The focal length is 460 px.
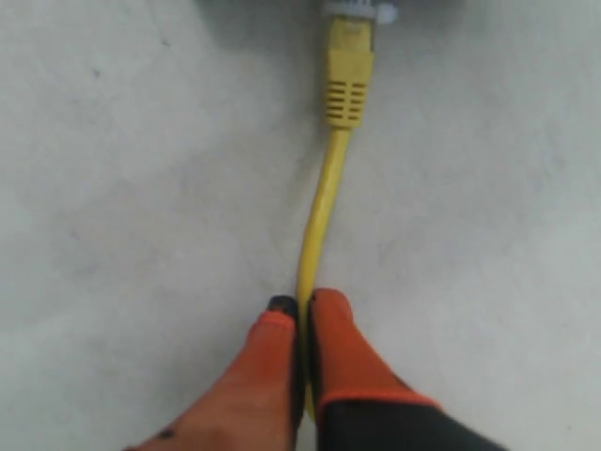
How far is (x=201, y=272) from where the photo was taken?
133 mm

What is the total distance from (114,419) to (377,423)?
99 millimetres

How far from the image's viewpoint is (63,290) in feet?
0.410

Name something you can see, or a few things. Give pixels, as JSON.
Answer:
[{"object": "yellow ethernet cable", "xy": [319, 216]}]

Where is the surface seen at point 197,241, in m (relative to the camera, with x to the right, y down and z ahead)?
(-0.029, 0.010, 0.131)

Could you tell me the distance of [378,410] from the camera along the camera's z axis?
0.222 ft

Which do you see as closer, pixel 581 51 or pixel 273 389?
pixel 273 389

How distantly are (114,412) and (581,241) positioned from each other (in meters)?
0.159

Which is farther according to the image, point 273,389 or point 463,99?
point 463,99

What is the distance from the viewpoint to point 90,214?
0.405ft

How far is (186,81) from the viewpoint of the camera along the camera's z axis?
12.4 centimetres

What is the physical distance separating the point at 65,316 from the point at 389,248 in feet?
0.310

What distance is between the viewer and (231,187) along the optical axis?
0.429ft

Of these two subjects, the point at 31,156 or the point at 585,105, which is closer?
the point at 31,156

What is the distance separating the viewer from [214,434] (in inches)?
2.46

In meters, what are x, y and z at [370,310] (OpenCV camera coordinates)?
(0.023, 0.033, 0.146)

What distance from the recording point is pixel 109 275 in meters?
0.127

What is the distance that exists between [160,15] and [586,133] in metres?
0.138
